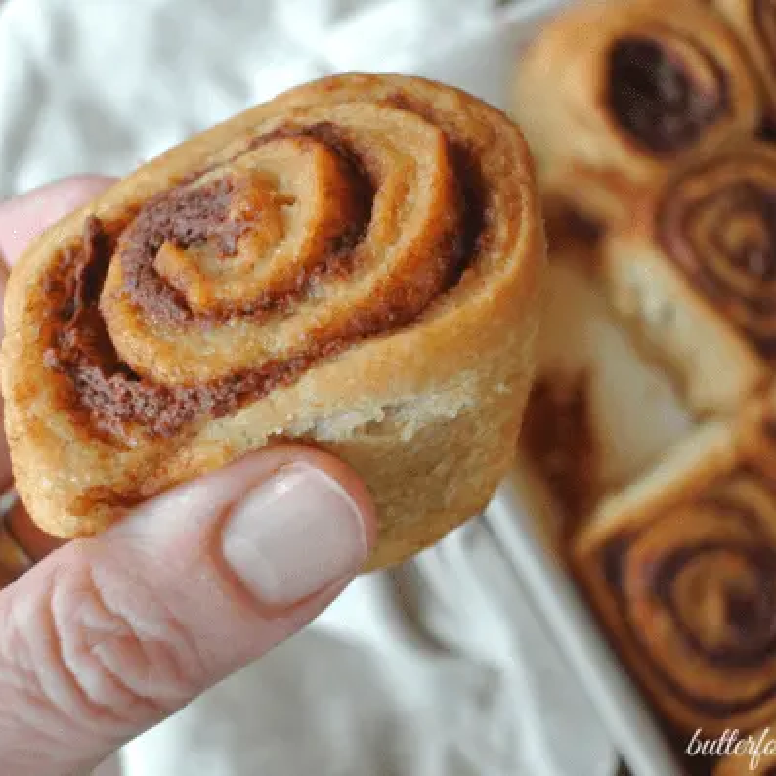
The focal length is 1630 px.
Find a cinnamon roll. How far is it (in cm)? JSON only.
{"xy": [288, 309], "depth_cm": 17.2}
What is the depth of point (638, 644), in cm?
24.9
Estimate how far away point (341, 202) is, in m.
0.174
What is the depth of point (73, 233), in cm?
18.3
